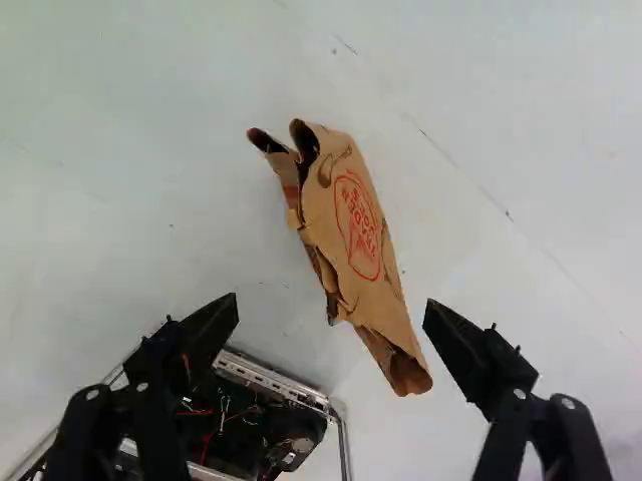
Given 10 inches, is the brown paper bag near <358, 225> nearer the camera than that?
no
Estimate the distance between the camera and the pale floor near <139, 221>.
21.8 inches
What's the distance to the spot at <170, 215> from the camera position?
21.8 inches
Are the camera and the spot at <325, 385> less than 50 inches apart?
yes
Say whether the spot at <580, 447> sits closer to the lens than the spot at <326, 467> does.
yes
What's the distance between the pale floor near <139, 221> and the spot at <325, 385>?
26.1 inches
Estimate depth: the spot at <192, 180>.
20.9 inches
